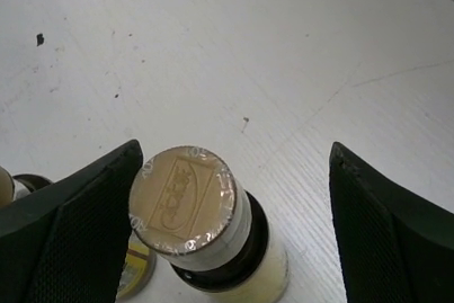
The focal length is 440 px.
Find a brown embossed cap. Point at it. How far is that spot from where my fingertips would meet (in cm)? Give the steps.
Where the fingertips would meet: at (233, 152), depth ≈ 14.9 cm
Brown embossed cap: at (188, 206), depth ≈ 10.8 cm
Forward = object depth - fingertip depth = 10.8 - 14.9 = -4.1 cm
Right of the fingertips ≈ -0.9 cm
Down from the fingertips ≈ 0.9 cm
Straight-line distance = √(forward² + right² + down²) = √((-4.1)² + (-0.9)² + 0.9²) = 4.3 cm
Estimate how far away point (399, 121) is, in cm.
27.3
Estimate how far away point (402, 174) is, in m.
0.26
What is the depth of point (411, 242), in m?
0.07
